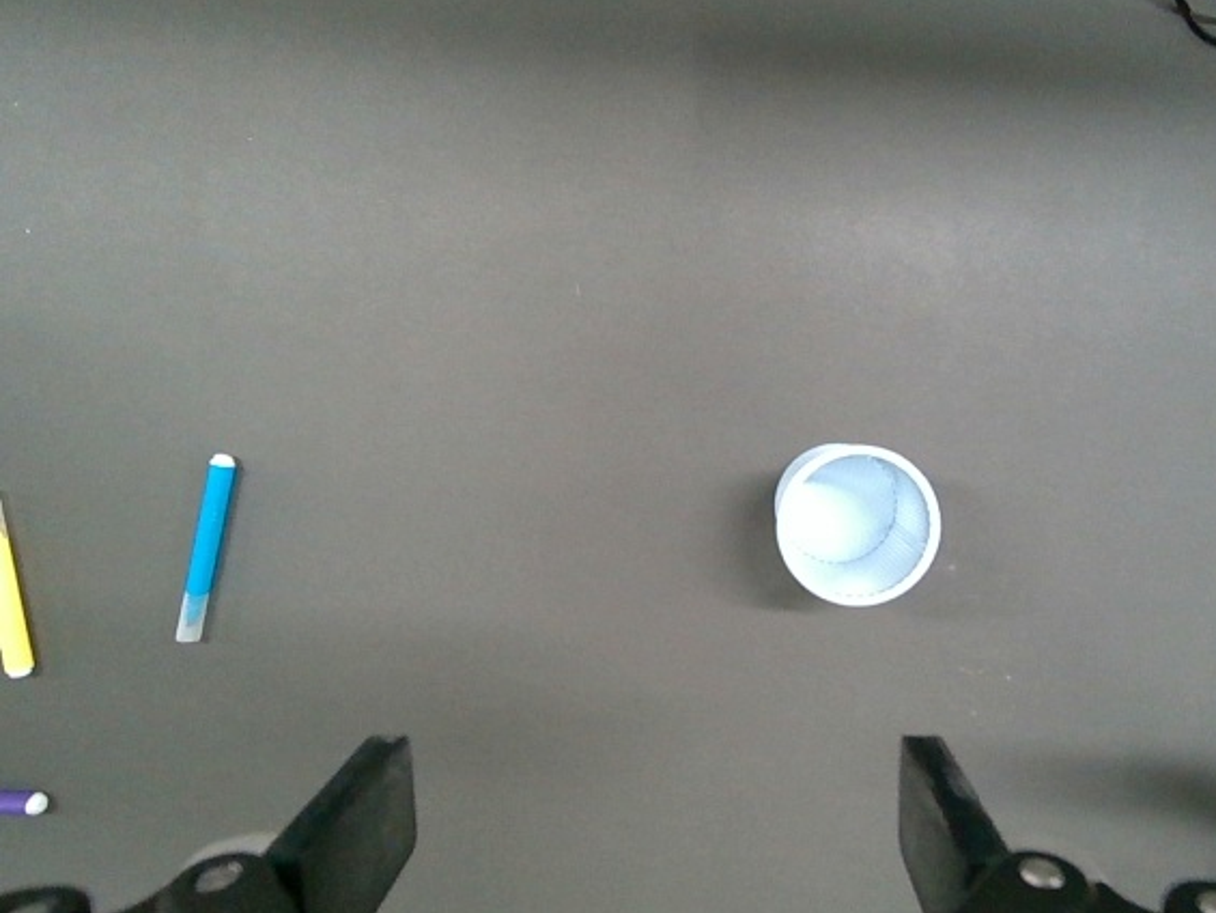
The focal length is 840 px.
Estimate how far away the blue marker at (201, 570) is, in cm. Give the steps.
Real span ~ 13.7 cm
Edge pixels: (187, 640), (225, 454)
Apparent span = sqrt((225 - 187)**2 + (640 - 454)**2) = 190 px
Distance = focal length * real span / apparent span = 840 * 13.7 / 190 = 60.6 cm
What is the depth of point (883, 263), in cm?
54.1
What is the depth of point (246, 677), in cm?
58.9
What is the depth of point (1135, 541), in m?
0.553
